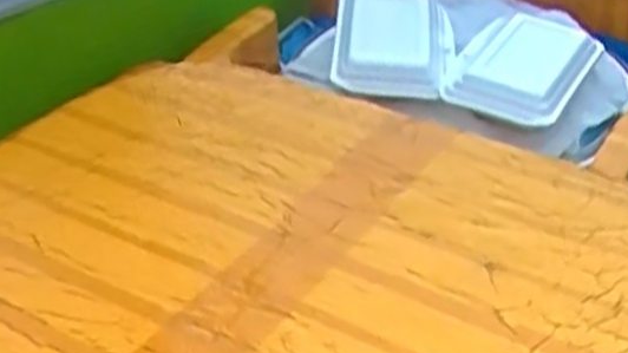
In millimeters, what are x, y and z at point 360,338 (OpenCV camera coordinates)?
(26, 90, 502)

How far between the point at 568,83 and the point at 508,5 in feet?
0.609

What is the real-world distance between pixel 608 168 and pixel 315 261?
0.283 m

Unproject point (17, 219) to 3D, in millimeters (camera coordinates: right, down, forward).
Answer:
(-191, 27, 594)

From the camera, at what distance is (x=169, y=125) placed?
0.679 metres

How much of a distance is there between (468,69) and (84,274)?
40.3cm

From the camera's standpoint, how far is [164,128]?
0.679 meters

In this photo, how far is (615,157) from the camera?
0.712 metres

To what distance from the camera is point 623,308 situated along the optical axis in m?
0.509

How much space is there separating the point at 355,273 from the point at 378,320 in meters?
0.041

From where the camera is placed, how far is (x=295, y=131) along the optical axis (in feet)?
2.148

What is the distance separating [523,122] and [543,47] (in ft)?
0.275

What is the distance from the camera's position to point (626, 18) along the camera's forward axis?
94.6 cm

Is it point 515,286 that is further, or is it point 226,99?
point 226,99

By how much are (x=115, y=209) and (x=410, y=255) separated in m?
0.195

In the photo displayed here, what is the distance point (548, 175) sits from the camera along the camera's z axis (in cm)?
60.9

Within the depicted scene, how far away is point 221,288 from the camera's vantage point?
1.749 feet

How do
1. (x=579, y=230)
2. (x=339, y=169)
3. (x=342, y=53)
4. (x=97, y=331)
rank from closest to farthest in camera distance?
(x=97, y=331)
(x=579, y=230)
(x=339, y=169)
(x=342, y=53)

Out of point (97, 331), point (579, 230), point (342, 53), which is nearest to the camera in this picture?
point (97, 331)

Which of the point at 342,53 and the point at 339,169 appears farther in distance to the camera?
the point at 342,53

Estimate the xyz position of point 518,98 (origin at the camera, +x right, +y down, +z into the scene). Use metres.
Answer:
(0.177, -0.068, 0.782)

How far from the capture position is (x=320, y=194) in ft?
2.019

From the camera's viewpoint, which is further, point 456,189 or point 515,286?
point 456,189
